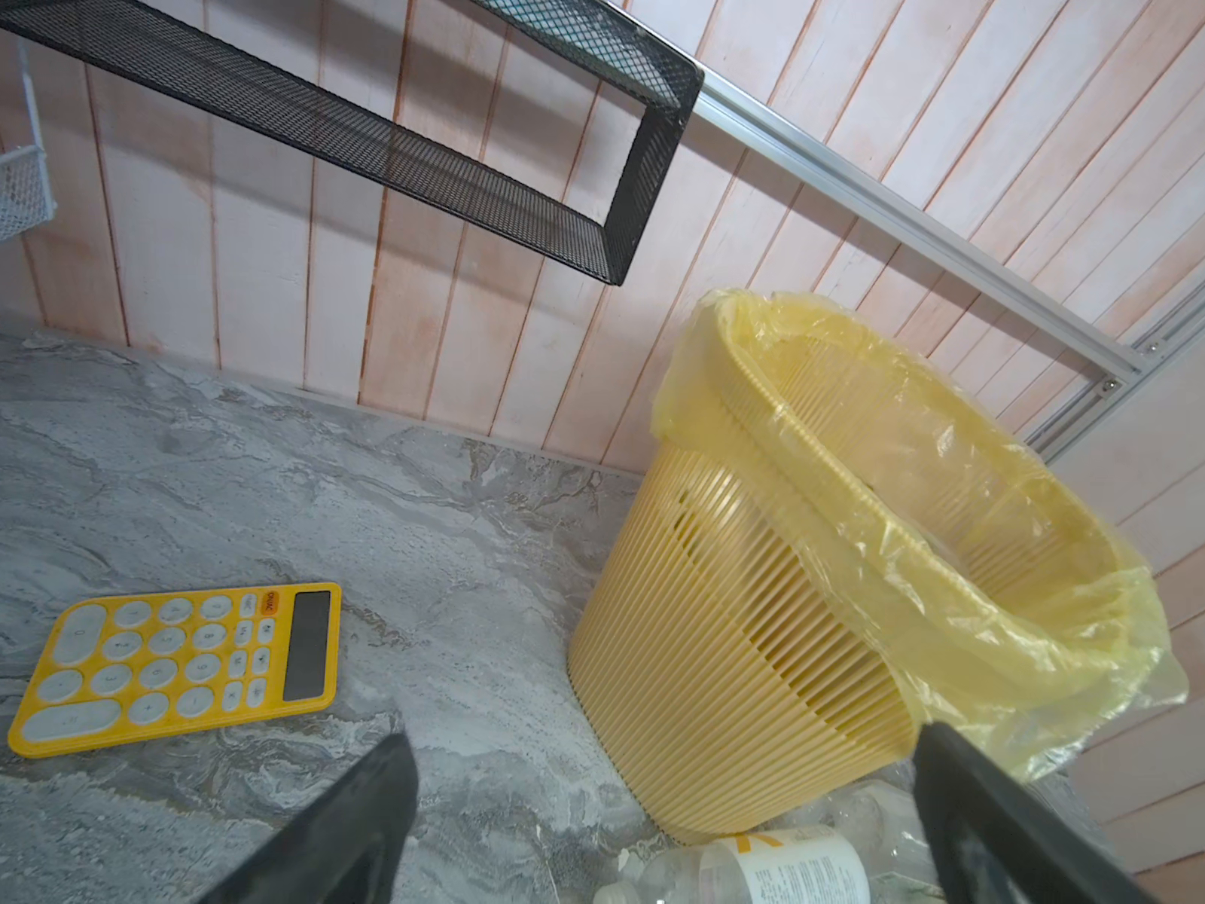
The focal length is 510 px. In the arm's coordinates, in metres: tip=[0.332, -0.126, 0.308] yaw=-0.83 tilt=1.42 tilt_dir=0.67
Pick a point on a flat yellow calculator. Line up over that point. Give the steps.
Flat yellow calculator: pixel (175, 666)
Spot straight below the gripper: below the image
Offset right in the image ≈ -0.188 m
Offset up in the image ≈ 0.125 m
Image right, in the arm's axes = (cos(yaw), sin(yaw)) = (cos(-0.83), sin(-0.83)) = (0.675, -0.738)
Image up, in the arm's axes = (-sin(yaw), cos(yaw)) = (0.738, 0.675)
Move = offset right × image right + offset up × image up = -0.188 × (0.675, -0.738) + 0.125 × (0.738, 0.675) = (-0.035, 0.223) m
New position = tip + move = (0.332, -0.126) + (-0.035, 0.223) = (0.297, 0.097) m
Distance to move = √((-0.035)² + 0.223²) = 0.226 m
Lined up before moving (within 0.02 m)? 0.226 ≥ 0.02, so no
